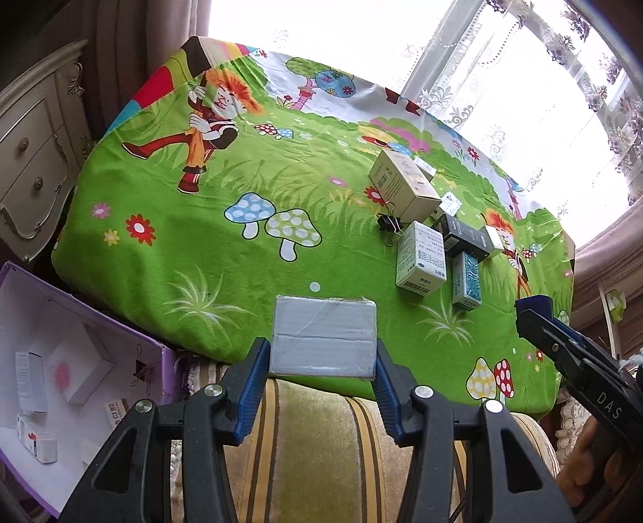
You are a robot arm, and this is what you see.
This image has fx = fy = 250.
[INFO] 3D dist the spot at pixel (241,121) to the spot at pixel (311,279): 291 mm
[INFO] depth order the spot at pixel (241,121) vs the spot at pixel (396,132) - farther: The spot at pixel (396,132)
[INFO] distant one of the spot at pixel (297,437), the spot at pixel (232,359): The spot at pixel (232,359)
[INFO] the spot at pixel (311,279) camera range: 228 mm
[INFO] farther item, the spot at pixel (498,300) vs the spot at pixel (194,93): The spot at pixel (498,300)
[INFO] measured distance the spot at pixel (194,93) to the spot at pixel (396,132): 411 mm
